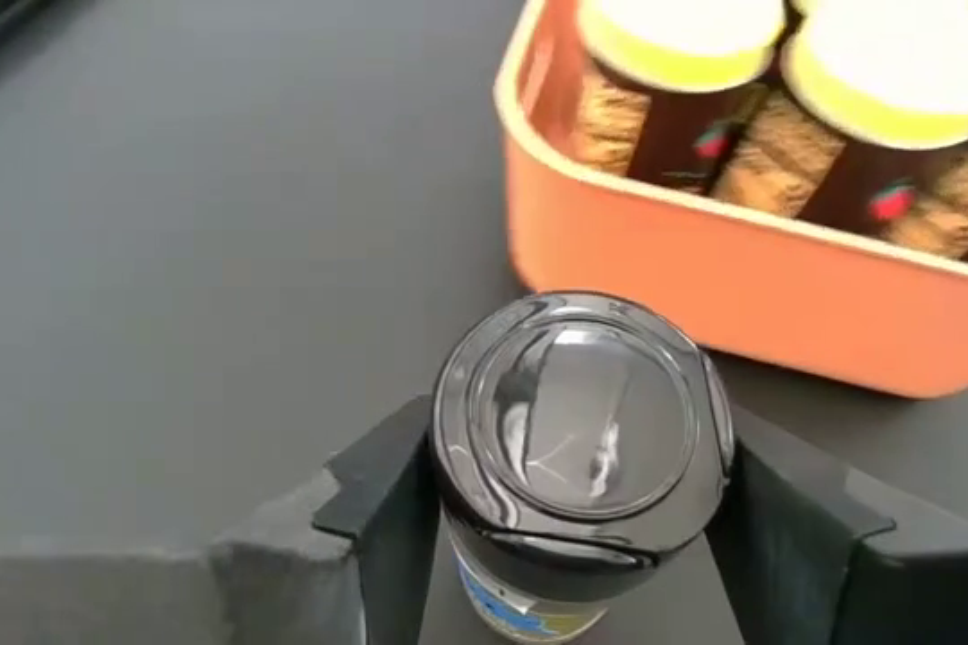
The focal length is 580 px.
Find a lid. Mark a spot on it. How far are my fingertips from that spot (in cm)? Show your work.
Where the fingertips would meet: at (567, 430), depth ≈ 11.0 cm
Lid: at (583, 430), depth ≈ 8.2 cm
Forward = object depth - fingertip depth = 8.2 - 11.0 = -2.8 cm
Right of the fingertips ≈ 0.0 cm
Down from the fingertips ≈ -0.5 cm
Distance = √(forward² + right² + down²) = √((-2.8)² + 0.0² + (-0.5)²) = 2.8 cm
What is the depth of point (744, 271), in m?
0.17
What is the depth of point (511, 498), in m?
0.08
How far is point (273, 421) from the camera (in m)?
0.19
